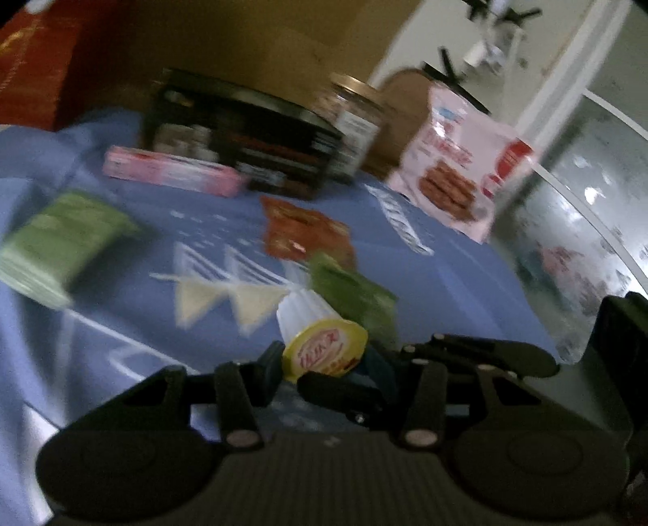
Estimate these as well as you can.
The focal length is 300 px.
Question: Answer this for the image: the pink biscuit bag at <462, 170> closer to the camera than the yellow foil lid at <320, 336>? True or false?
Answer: False.

